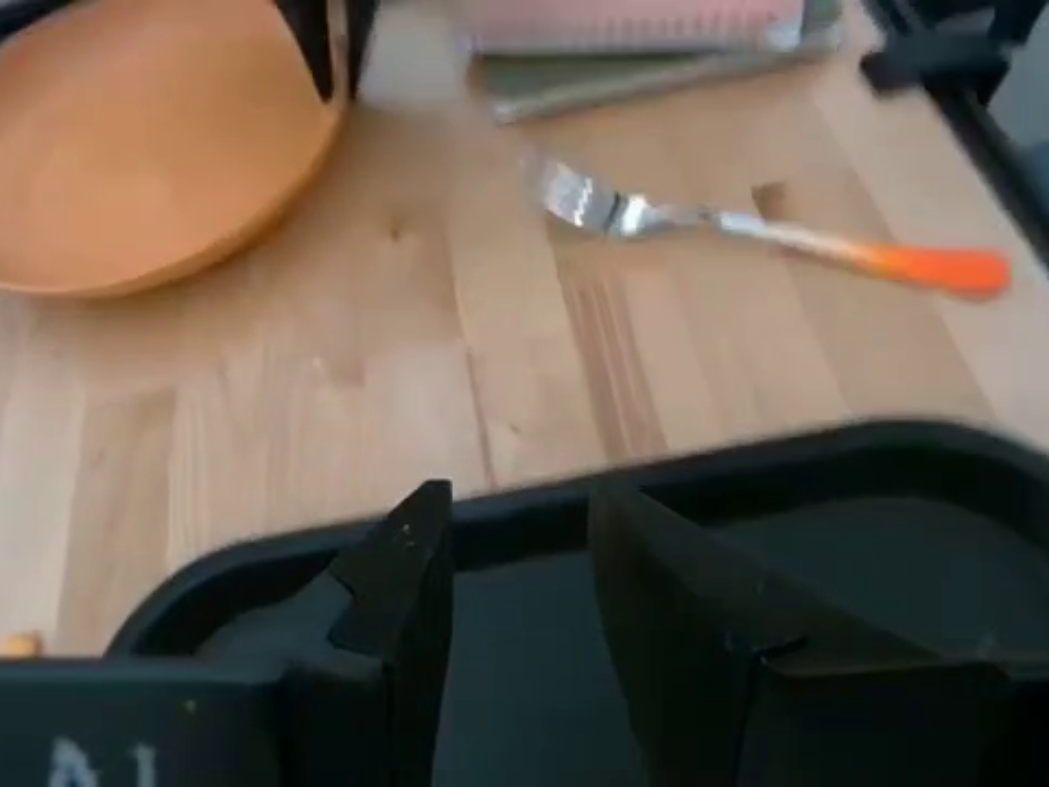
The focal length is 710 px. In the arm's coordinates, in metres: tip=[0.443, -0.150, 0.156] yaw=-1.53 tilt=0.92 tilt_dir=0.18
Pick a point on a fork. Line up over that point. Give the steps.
Fork: pixel (969, 272)
Where the gripper would land: (572, 693)
Offset right in the picture: about 0.170 m
Offset up in the picture: about 0.149 m
Picture right, in the arm's axes = (cos(yaw), sin(yaw)) = (cos(-1.53), sin(-1.53)) = (0.041, -0.999)
Picture up, in the arm's axes = (-sin(yaw), cos(yaw)) = (0.999, 0.041)
Move = offset right * picture right + offset up * picture up = 0.170 * (0.041, -0.999) + 0.149 * (0.999, 0.041) = (0.156, -0.164) m
New position = tip + move = (0.443, -0.150) + (0.156, -0.164) = (0.599, -0.314) m
Distance to move = sqrt(0.156^2 + (-0.164)^2) = 0.226 m
Lined up already (within 0.02 m)? 0.226 >= 0.02, so no
